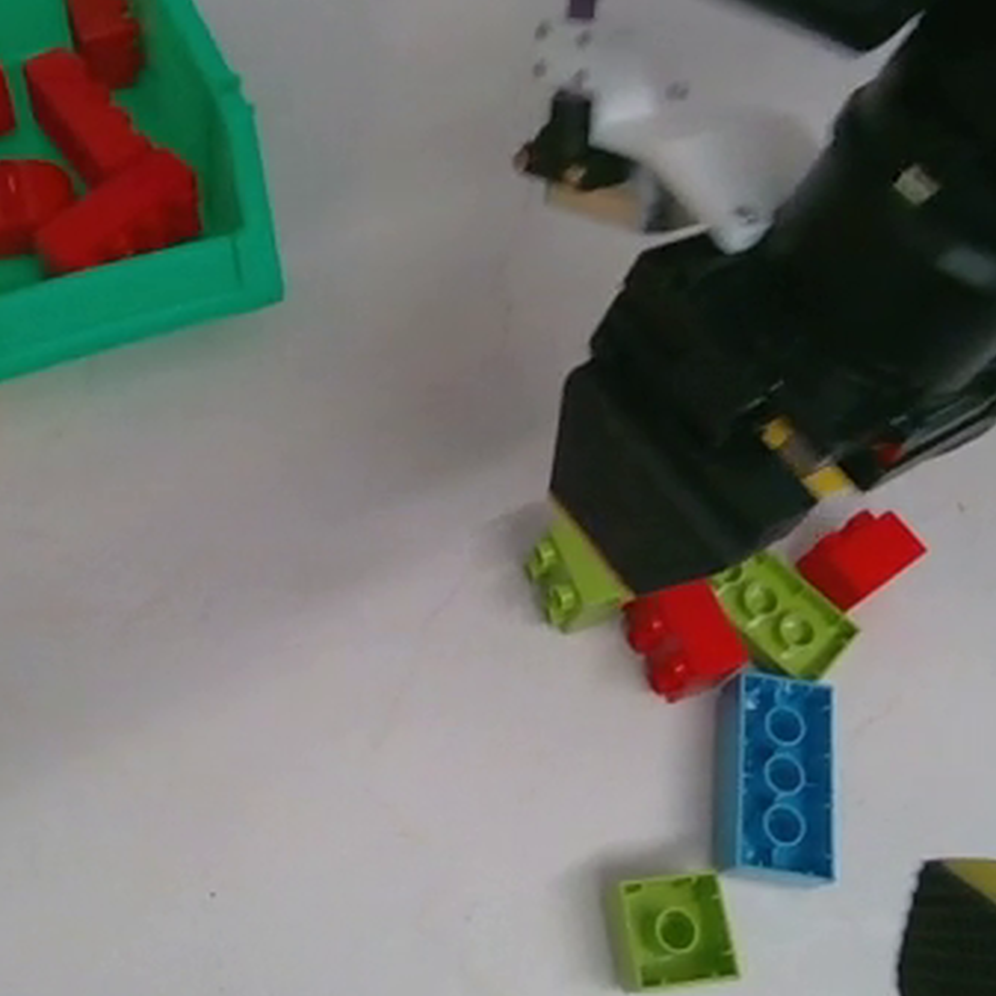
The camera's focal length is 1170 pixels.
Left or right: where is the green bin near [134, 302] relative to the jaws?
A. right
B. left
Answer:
B
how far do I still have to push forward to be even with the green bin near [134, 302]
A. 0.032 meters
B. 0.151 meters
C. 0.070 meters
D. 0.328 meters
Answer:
D
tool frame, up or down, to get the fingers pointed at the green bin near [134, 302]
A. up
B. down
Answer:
B
